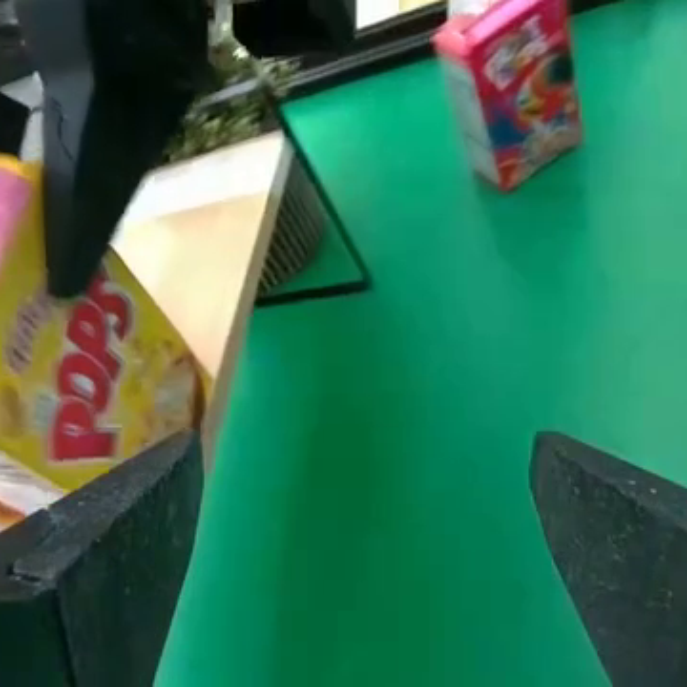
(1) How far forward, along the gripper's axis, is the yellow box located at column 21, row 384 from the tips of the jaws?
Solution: Close to 45 mm.
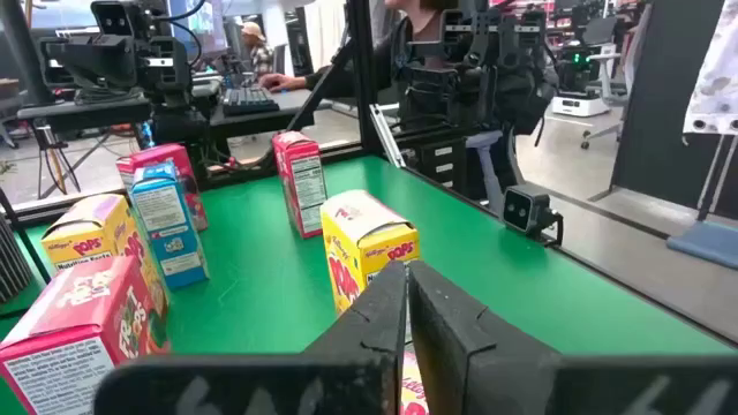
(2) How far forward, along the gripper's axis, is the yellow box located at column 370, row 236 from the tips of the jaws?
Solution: Close to 103 mm.
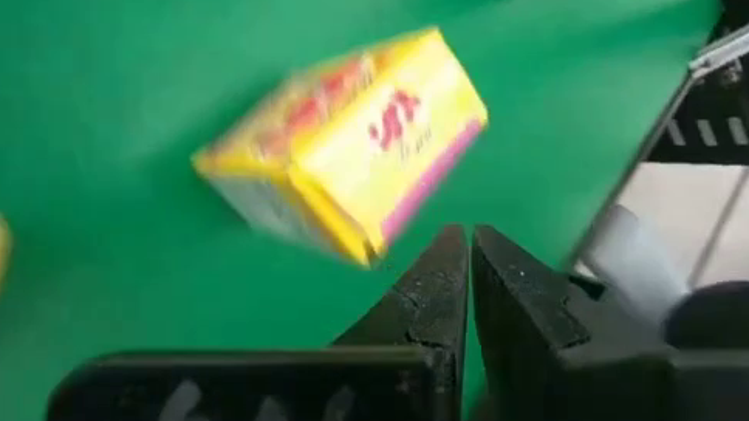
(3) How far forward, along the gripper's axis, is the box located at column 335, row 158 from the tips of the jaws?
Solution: Close to 41 mm.
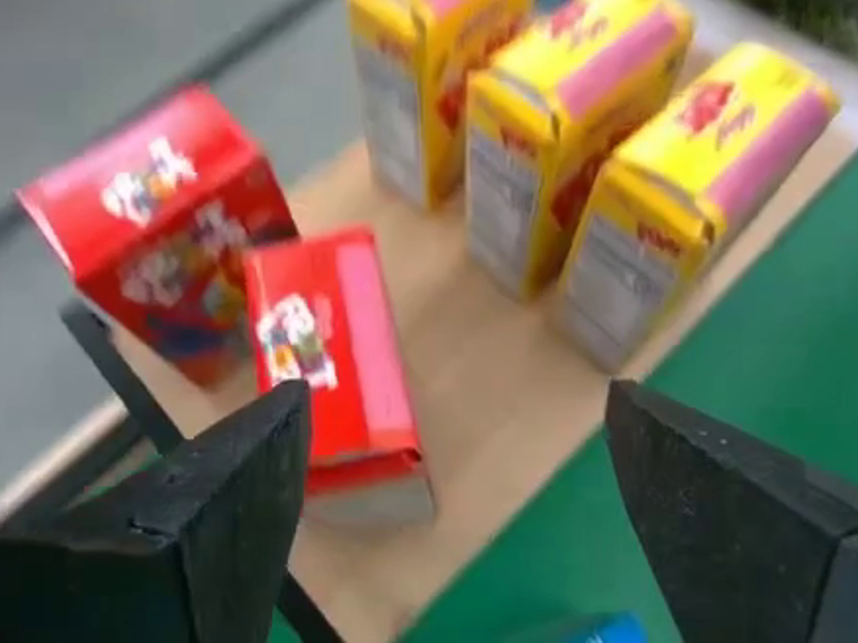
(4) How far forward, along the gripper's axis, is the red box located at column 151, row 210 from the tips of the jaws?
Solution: Close to 98 mm.
